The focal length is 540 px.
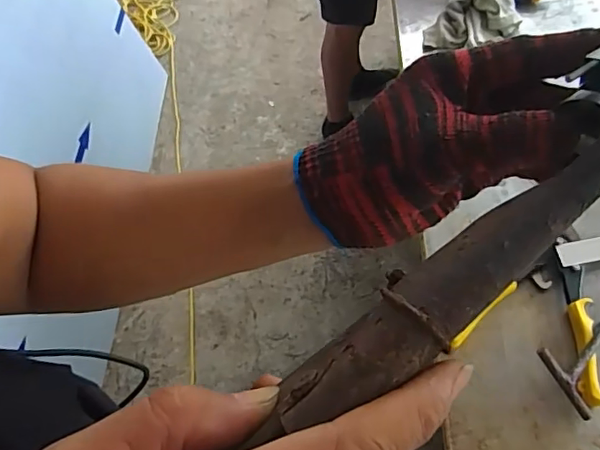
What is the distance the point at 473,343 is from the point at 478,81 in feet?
1.16

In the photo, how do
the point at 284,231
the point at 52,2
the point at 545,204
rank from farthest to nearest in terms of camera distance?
1. the point at 52,2
2. the point at 284,231
3. the point at 545,204

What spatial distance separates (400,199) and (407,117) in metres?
0.04

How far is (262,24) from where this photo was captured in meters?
2.05

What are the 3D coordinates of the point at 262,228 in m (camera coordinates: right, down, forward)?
(-0.020, 0.002, 0.305)

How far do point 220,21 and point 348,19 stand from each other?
0.97 metres

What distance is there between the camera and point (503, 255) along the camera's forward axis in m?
0.15

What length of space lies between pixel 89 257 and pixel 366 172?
191 millimetres

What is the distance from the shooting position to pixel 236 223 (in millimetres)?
309

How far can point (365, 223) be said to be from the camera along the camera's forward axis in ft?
0.92

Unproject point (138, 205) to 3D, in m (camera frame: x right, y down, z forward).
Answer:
(-0.096, -0.011, 0.339)

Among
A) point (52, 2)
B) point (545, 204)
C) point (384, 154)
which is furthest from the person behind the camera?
point (52, 2)

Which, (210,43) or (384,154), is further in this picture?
(210,43)

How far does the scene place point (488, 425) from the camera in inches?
19.57

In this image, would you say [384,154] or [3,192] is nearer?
[384,154]

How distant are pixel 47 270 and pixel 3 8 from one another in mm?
1269

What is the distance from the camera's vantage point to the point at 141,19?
2106 millimetres

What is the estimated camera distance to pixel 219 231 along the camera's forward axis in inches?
12.40

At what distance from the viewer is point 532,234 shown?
6.05 inches

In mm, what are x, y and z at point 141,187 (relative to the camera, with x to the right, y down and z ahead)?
(-97, -23, 346)

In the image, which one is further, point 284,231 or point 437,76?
point 284,231

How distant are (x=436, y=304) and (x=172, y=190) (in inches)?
8.59

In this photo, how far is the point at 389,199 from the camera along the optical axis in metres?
0.26
